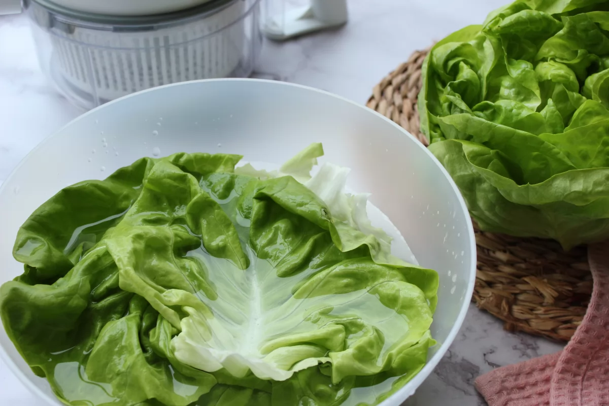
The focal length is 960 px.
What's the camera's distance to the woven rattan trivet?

approximately 69.8 centimetres

